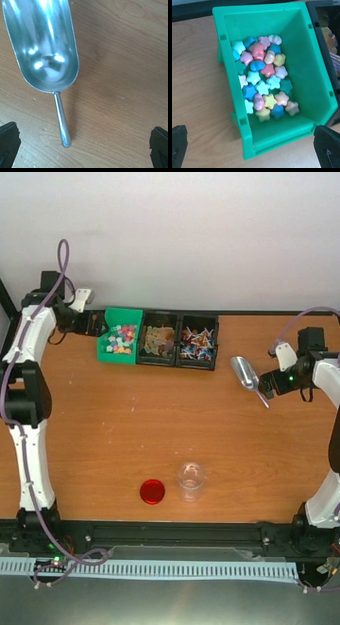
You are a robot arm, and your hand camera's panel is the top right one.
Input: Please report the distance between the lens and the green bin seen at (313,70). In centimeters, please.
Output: 17.6 centimetres.
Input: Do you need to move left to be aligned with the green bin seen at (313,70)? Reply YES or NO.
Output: NO.
